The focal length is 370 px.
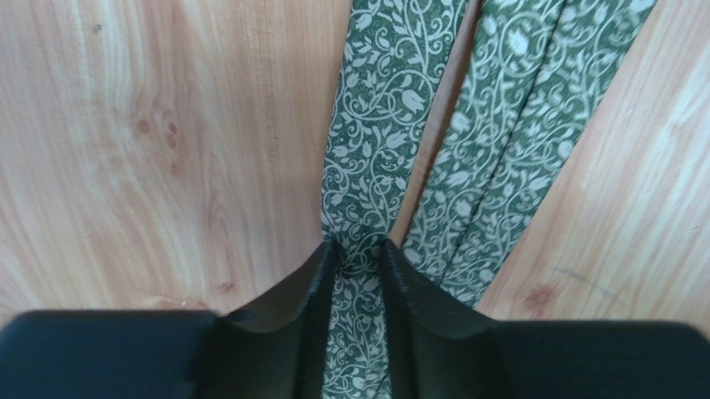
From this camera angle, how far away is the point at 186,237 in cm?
16.0

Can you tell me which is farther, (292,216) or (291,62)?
(292,216)

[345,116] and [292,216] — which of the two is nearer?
[345,116]

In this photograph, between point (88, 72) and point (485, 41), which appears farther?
point (88, 72)

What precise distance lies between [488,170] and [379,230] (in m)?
0.046

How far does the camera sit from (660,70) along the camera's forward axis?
0.375 ft

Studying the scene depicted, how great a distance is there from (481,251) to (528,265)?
0.087 ft

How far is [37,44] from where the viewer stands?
0.127 metres

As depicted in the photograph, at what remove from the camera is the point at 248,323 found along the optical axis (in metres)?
0.067

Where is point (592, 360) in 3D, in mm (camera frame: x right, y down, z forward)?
(21, 14, 31)

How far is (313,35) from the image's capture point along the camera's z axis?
11.8cm

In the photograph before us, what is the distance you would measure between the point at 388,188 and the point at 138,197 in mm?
104

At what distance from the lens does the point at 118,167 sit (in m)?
0.146

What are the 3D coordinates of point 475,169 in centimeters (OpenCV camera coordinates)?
(4.3, -1.1, 12.8)

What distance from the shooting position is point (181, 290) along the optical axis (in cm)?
17.4

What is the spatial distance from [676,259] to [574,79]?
0.309 ft

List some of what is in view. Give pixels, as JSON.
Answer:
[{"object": "tie", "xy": [372, 159]}]

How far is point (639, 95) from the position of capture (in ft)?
0.388
